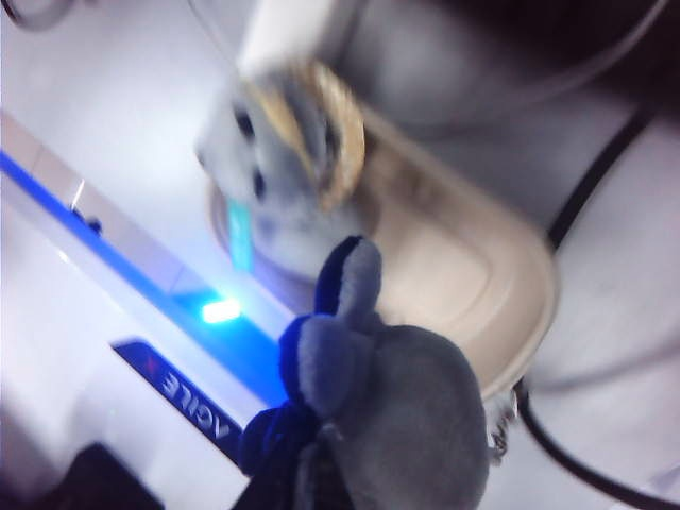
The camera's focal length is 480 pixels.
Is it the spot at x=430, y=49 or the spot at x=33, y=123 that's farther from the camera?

spot at x=33, y=123

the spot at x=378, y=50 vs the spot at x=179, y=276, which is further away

spot at x=179, y=276

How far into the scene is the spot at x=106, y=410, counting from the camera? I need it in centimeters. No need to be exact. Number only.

38

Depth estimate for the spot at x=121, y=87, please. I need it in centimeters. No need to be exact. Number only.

35

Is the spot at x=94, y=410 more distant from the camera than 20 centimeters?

yes

